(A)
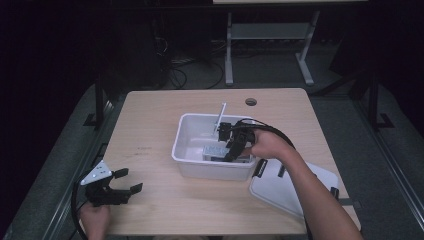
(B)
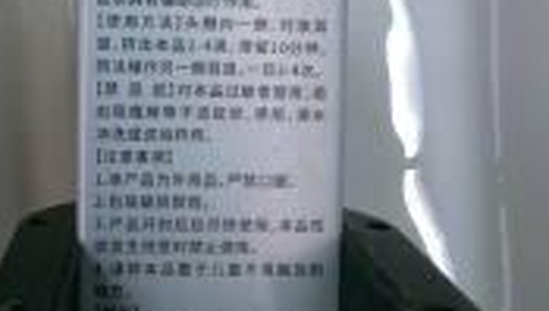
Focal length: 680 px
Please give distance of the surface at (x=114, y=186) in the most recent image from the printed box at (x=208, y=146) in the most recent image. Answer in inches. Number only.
0.5
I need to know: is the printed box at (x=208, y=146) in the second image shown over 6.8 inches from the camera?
No
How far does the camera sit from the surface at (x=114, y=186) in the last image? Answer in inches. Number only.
3.4
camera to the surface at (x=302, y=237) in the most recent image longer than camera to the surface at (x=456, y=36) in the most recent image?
No
